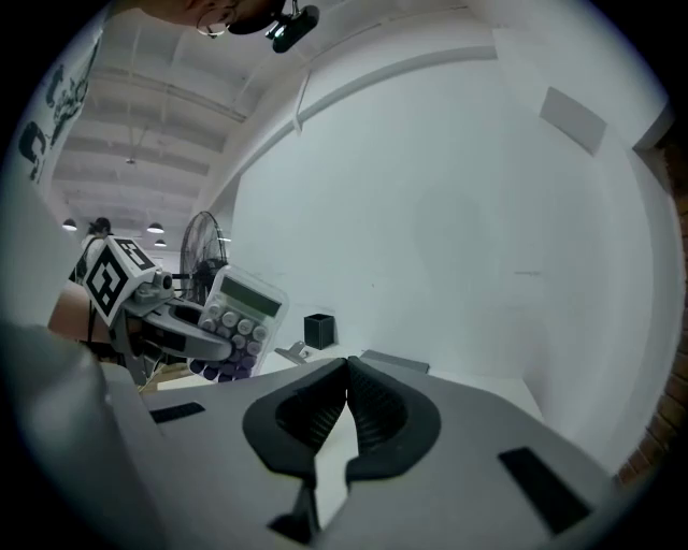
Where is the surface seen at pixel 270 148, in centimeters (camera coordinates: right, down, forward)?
(-67.8, -112.5, 117.0)

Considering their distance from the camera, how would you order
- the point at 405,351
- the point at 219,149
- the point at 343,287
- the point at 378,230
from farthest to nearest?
the point at 219,149
the point at 343,287
the point at 378,230
the point at 405,351

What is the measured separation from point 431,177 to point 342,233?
0.405 meters

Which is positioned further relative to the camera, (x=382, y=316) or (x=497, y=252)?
(x=382, y=316)

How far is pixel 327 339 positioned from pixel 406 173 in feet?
2.373

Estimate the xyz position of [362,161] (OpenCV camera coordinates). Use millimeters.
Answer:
(75, -499, 637)

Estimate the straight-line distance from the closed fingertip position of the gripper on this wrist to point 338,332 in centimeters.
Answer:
59.7

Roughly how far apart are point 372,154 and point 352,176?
0.444 ft

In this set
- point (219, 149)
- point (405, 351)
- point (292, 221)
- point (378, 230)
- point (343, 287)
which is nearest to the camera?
point (405, 351)

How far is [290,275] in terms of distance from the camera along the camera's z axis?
0.863 m

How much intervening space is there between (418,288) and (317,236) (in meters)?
0.505

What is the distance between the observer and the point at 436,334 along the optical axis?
456 millimetres

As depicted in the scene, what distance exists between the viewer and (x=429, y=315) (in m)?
0.473

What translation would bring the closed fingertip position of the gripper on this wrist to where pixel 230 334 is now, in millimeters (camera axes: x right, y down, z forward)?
(-129, 19, 56)

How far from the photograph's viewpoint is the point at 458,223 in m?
0.434

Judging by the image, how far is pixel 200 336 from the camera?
0.133 meters

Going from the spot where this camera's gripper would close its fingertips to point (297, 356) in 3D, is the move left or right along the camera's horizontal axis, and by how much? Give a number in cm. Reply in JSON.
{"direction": "left", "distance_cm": 16.1}

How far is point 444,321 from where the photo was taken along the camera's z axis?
446mm

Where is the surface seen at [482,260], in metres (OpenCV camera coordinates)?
(0.398, -0.039, 0.393)

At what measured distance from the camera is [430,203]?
483mm

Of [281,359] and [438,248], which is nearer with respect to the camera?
[438,248]

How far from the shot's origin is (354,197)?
2.144ft

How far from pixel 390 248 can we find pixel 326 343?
1.481ft

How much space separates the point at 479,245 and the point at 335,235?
53.8 centimetres

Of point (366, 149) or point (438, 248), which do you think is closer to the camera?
point (438, 248)

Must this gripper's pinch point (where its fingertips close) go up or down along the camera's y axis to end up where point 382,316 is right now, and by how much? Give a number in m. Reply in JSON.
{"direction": "down", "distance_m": 0.100}

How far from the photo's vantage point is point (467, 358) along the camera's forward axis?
39.6cm
